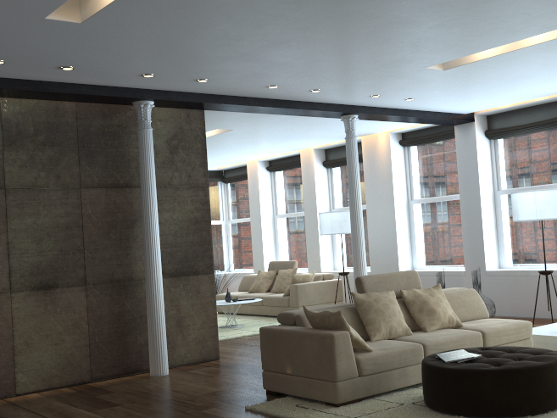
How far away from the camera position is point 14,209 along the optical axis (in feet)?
24.5

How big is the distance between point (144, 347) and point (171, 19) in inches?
155

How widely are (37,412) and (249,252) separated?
10.2 m

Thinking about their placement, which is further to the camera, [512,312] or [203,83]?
[512,312]

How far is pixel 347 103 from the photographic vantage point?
951 cm

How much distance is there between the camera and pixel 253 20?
569cm

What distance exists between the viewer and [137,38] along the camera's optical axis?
601 centimetres

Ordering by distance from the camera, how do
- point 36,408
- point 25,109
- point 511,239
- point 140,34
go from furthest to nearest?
point 511,239, point 25,109, point 36,408, point 140,34

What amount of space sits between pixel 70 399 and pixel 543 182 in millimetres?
7045

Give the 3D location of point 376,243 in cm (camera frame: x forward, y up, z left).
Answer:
(1283, -60, -169)

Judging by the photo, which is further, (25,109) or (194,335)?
(194,335)

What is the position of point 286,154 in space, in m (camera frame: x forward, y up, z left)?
(14.83, 1.07, -0.17)

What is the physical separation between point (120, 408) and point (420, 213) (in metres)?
7.24

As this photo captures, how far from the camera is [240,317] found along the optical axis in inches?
521

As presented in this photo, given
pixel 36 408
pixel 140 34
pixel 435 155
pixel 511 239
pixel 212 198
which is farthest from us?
pixel 212 198

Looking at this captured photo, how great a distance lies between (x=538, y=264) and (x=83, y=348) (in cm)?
639

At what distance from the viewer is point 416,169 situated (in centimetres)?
1254

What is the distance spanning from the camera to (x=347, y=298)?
531 inches

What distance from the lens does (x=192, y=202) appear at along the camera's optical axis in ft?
28.3

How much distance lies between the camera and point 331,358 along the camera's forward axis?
5.77 m

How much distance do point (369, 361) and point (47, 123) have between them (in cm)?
409

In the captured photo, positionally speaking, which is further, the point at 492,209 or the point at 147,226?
the point at 492,209

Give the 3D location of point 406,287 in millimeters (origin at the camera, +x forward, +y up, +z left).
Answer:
(7249, -765, -1243)
